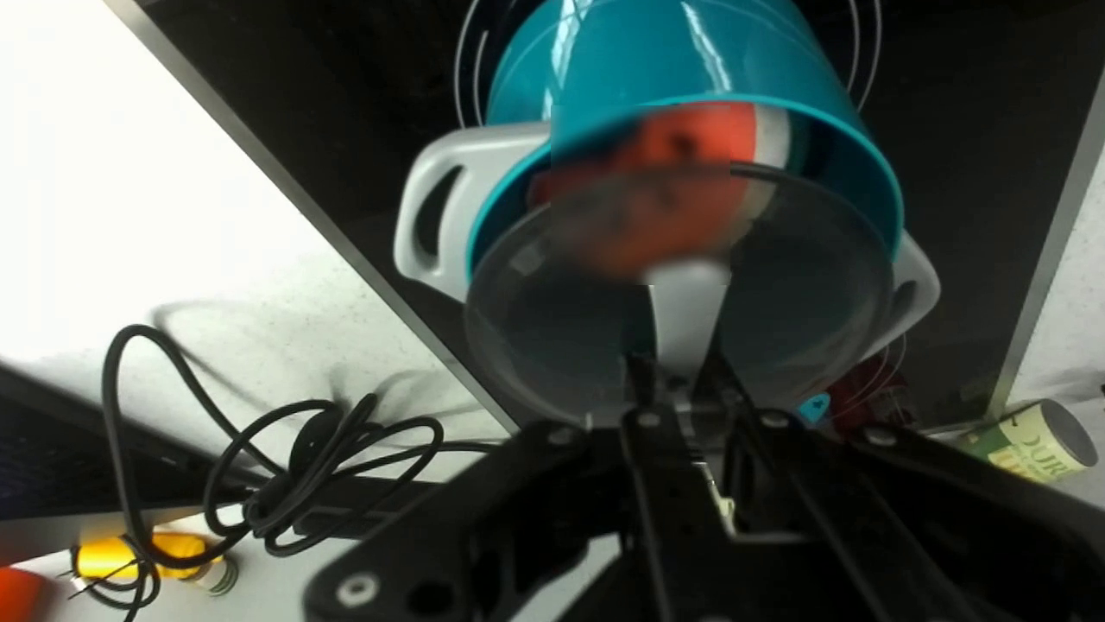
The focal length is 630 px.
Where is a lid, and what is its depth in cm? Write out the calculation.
Location: (696, 256)
Endpoints: (467, 303), (891, 276)
Size in pixels = √((891 − 467)² + (303 − 276)²) = 425 px
True size ≈ 10.4 cm
Distance from the camera = focal length × true size ÷ size in pixels = 630 × 10.4 ÷ 425 = 15.4 cm
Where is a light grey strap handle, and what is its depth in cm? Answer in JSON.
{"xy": [481, 149], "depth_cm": 13.6}
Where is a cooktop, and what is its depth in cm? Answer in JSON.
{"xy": [320, 74], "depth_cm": 22.1}
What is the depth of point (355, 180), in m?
0.26
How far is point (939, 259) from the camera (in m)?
0.30
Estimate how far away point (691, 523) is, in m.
0.09
